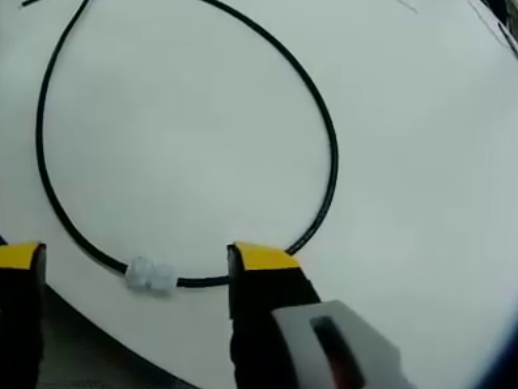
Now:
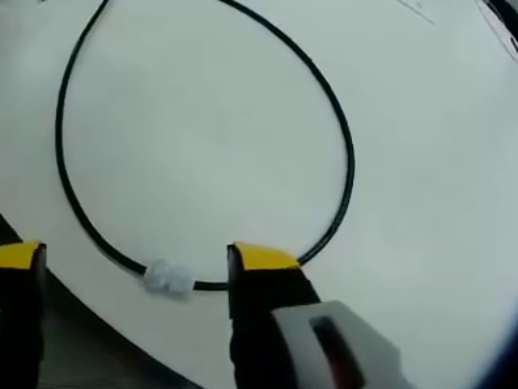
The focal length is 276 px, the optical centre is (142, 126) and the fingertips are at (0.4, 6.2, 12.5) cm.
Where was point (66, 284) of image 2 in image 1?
[51, 285]
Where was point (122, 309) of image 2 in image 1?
[106, 308]
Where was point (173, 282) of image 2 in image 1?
[154, 280]
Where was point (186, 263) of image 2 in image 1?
[169, 261]
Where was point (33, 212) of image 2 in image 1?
[17, 218]
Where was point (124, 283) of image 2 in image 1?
[107, 282]
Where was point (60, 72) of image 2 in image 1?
[40, 77]
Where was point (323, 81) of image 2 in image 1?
[305, 76]
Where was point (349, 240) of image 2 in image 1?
[336, 232]
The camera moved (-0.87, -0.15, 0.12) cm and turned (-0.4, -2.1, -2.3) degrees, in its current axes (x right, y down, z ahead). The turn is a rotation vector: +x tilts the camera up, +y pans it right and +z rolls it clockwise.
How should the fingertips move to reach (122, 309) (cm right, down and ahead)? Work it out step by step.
Same point in image 1: (106, 308)
Lens distortion: too large to triangulate
Estimated depth ~ 15.7 cm
Right of the camera ~ -1.4 cm
Down from the camera ~ 12.5 cm
Offset = (right, down, depth) - fingertips = (-1.4, 12.5, 15.7) - (0.4, 6.2, 12.5) = (-1.8, 6.3, 3.2) cm
If I closed now, would that point be between the fingertips? no
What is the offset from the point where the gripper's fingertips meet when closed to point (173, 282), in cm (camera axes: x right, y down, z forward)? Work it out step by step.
Same point in image 1: (154, 280)
Lens distortion: too large to triangulate
Estimated depth ~ 16.1 cm
Right of the camera ~ 2.0 cm
Down from the camera ~ 10.4 cm
Offset = (right, down, depth) - fingertips = (2.0, 10.4, 16.1) - (0.4, 6.2, 12.5) = (1.6, 4.2, 3.6) cm
If I closed now, would that point be between the fingertips? no
